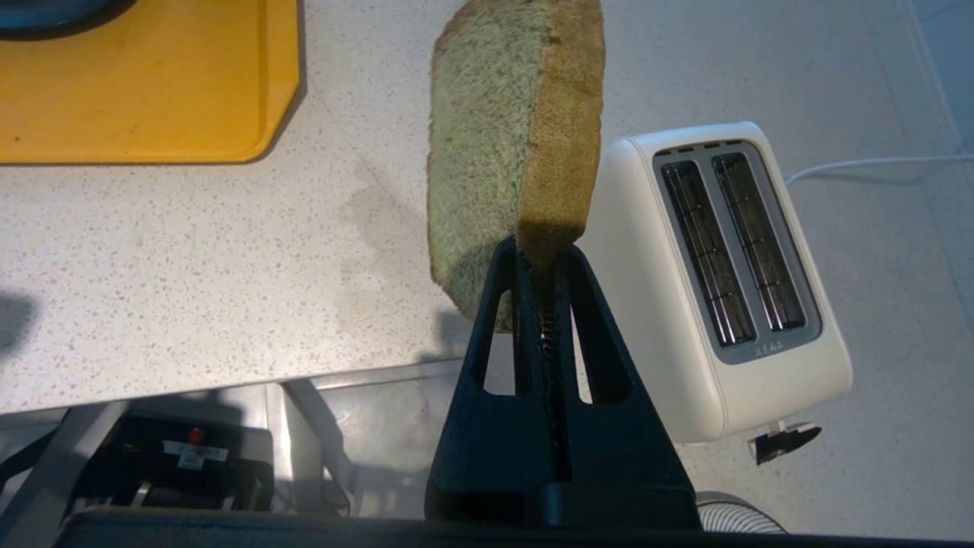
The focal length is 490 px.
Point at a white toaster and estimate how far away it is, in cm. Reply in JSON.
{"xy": [695, 246], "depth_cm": 32.0}
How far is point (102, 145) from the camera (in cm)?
40.8
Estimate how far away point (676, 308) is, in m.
0.312
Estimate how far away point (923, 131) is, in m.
0.616
